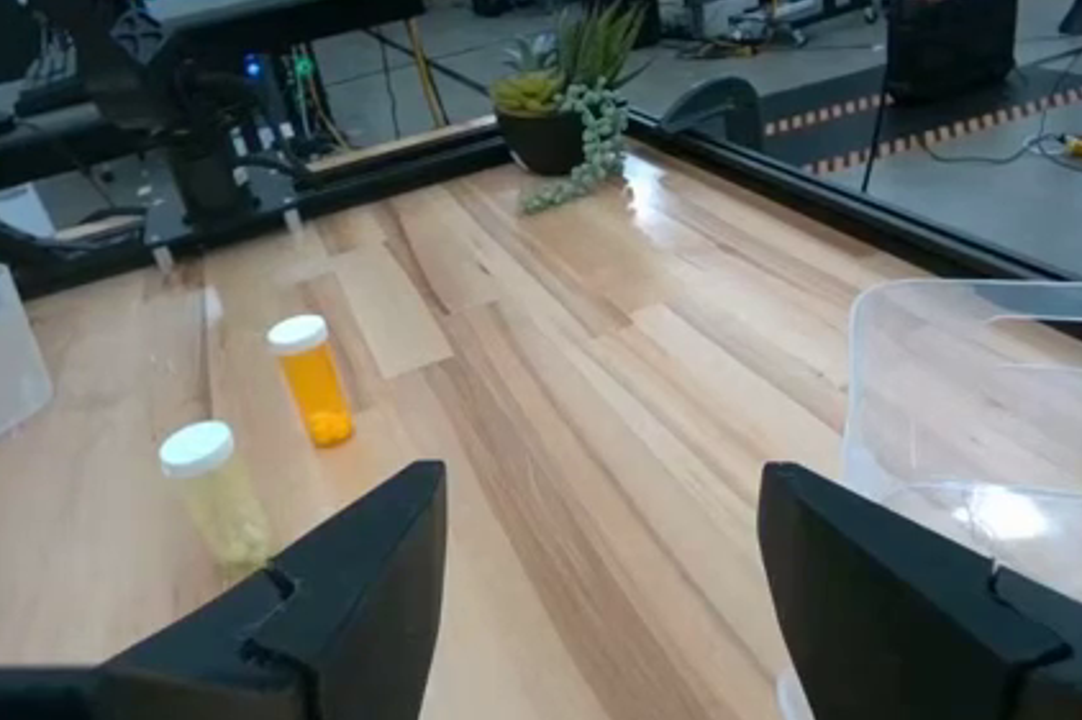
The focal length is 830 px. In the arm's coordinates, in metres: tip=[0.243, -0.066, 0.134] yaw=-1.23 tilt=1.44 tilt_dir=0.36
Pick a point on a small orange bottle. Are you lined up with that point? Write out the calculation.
Small orange bottle: pixel (298, 336)
Where the gripper would land, going straight down: below the image
Offset right in the image ≈ -0.134 m
Offset up in the image ≈ 0.246 m
Image right, in the arm's axes = (cos(yaw), sin(yaw)) = (cos(-1.23), sin(-1.23)) = (0.334, -0.942)
Image up, in the arm's axes = (-sin(yaw), cos(yaw)) = (0.942, 0.334)
Move = offset right × image right + offset up × image up = -0.134 × (0.334, -0.942) + 0.246 × (0.942, 0.334) = (0.187, 0.208) m
Target = tip + move = (0.243, -0.066) + (0.187, 0.208) = (0.430, 0.142) m
Length of the move = √(0.187² + 0.208²) = 0.280 m
Lined up (within 0.02 m)? 0.280 ≥ 0.02, so no
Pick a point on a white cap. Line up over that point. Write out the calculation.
White cap: pixel (196, 449)
Where the gripper would land, going straight down: below the image
Offset right in the image ≈ -0.152 m
Offset up in the image ≈ 0.163 m
Image right, in the arm's axes = (cos(yaw), sin(yaw)) = (cos(-1.23), sin(-1.23)) = (0.334, -0.942)
Image up, in the arm's axes = (-sin(yaw), cos(yaw)) = (0.942, 0.334)
Move = offset right × image right + offset up × image up = -0.152 × (0.334, -0.942) + 0.163 × (0.942, 0.334) = (0.103, 0.198) m
Target = tip + move = (0.243, -0.066) + (0.103, 0.198) = (0.346, 0.132) m
Length of the move = √(0.103² + 0.198²) = 0.223 m
Lined up already (within 0.02 m)? 0.223 ≥ 0.02, so no
